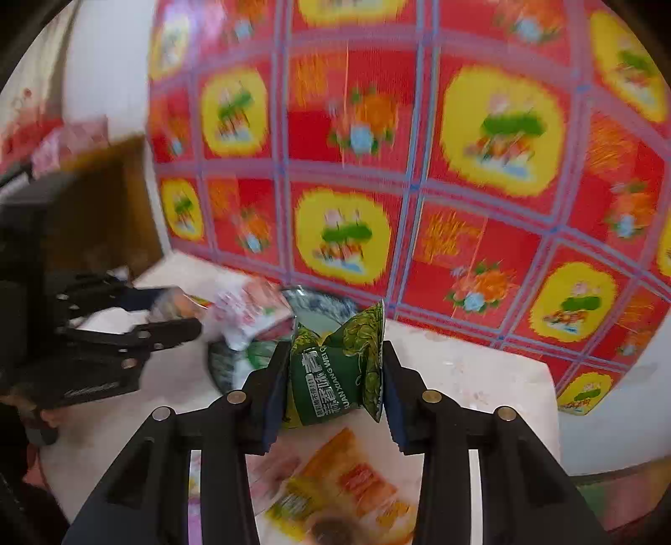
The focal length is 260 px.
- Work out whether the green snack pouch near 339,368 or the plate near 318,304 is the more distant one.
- the plate
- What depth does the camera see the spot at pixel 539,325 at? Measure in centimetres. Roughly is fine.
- 23cm
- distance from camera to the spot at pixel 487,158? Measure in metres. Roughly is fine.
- 0.18m
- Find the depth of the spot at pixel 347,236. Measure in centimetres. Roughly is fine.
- 28cm
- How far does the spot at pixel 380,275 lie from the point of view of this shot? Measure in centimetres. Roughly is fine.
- 30cm
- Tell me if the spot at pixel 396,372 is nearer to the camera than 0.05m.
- no
